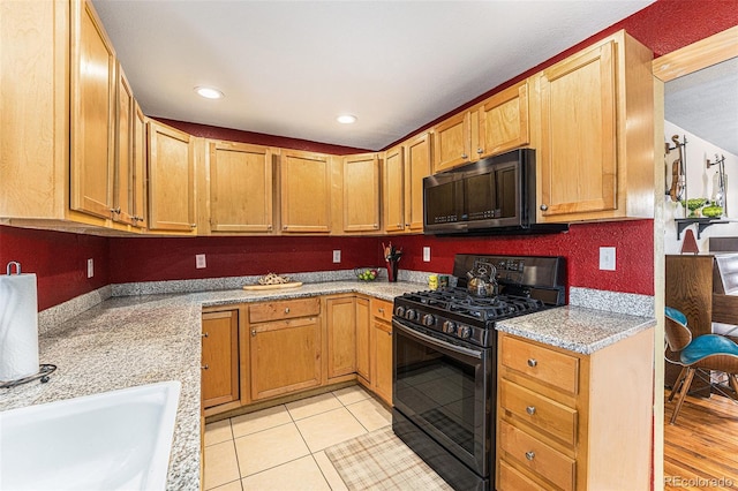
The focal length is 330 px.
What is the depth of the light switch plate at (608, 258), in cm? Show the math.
Edge pixels: (607, 246), (607, 270)
True size: about 13.5 cm
Size in the image = 270 - 246 = 24 px
Depth = focal length * true size / size in the image = 330 * 13.5 / 24 = 185.6 cm
